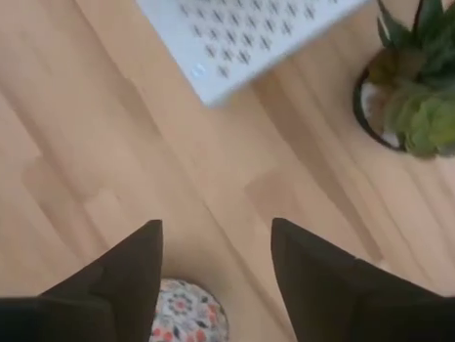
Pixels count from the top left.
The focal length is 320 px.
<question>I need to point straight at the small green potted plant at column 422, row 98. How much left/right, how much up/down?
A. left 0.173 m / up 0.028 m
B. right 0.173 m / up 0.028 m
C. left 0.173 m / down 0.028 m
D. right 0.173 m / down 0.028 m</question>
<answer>B.</answer>
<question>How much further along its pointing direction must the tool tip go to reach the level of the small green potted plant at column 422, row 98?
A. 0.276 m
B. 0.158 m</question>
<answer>B.</answer>
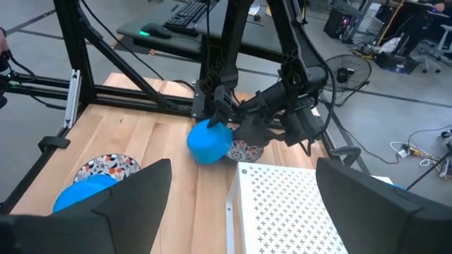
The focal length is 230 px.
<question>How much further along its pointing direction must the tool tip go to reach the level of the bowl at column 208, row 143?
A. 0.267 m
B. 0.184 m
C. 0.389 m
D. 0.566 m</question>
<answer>C.</answer>
